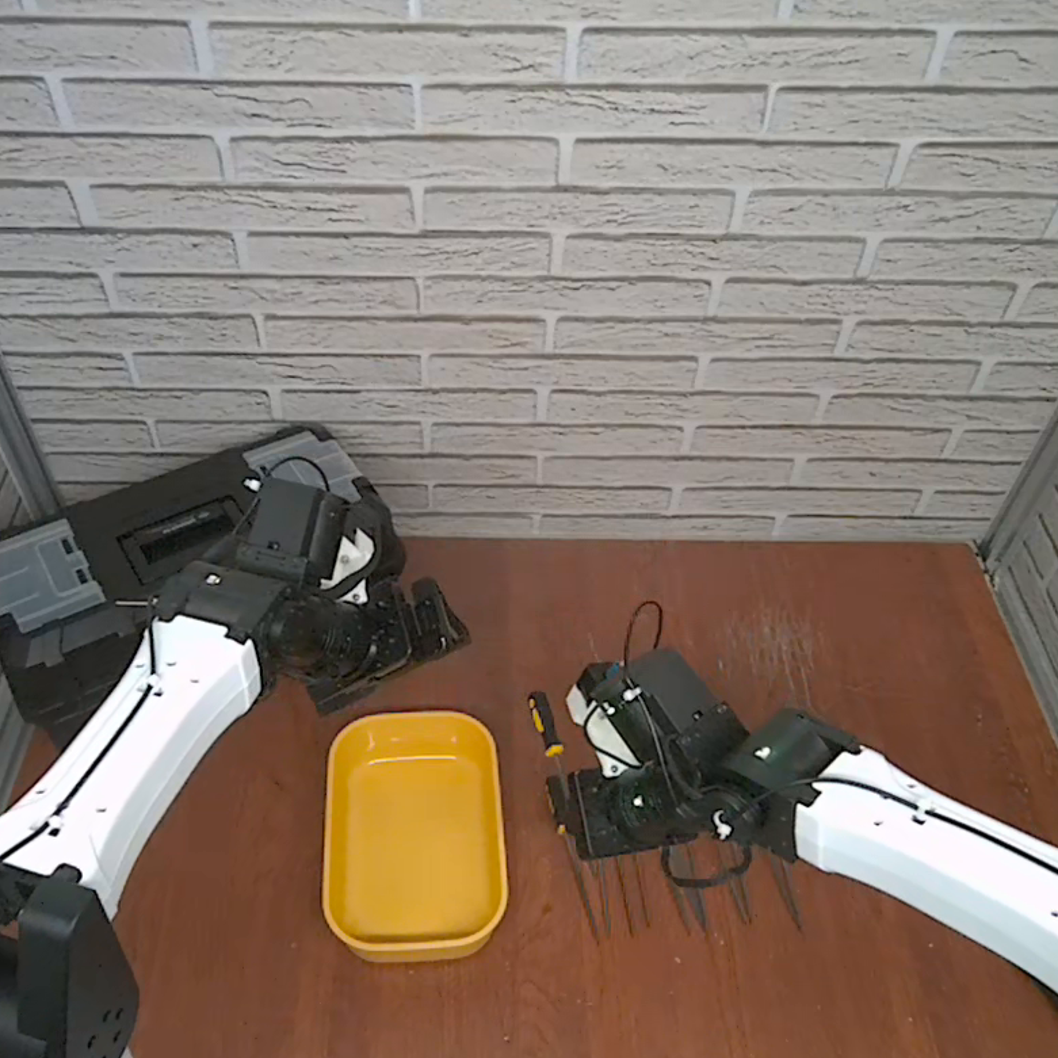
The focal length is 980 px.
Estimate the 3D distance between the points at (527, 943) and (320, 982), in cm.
19.2
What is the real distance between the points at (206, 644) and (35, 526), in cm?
52.2
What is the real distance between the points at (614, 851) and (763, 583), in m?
0.576
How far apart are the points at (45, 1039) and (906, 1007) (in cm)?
73.2
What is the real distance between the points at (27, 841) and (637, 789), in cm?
40.3
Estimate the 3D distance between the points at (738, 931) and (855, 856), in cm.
40.3
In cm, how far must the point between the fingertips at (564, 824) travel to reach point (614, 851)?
10.5
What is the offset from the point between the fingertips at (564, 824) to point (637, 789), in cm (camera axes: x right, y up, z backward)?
4.2, 4.9, 12.6
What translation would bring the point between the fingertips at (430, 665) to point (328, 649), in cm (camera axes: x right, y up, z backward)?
-6.6, 1.5, 13.8
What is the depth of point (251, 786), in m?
1.011
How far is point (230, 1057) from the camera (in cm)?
84.6
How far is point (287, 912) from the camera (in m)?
0.925
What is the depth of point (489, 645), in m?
1.135
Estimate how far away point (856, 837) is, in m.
0.538
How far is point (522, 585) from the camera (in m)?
1.205
